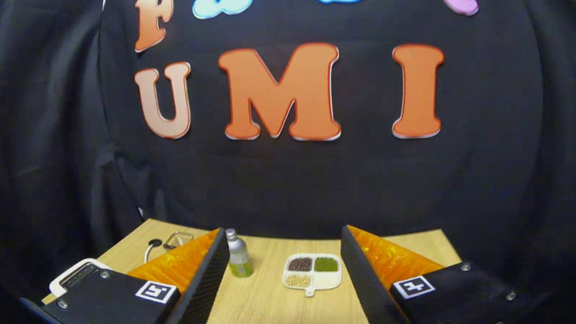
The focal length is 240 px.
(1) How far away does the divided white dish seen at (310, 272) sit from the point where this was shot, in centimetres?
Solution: 60.0 cm
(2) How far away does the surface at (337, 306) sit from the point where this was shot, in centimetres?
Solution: 47.5 cm
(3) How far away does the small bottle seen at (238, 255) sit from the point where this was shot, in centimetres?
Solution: 55.5 cm
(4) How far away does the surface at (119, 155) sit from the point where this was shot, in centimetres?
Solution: 98.5 cm
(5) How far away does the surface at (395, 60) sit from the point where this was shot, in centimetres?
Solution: 53.4 cm
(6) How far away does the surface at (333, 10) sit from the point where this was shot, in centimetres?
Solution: 51.0 cm
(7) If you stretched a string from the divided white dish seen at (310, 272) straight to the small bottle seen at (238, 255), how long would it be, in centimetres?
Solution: 20.6 cm
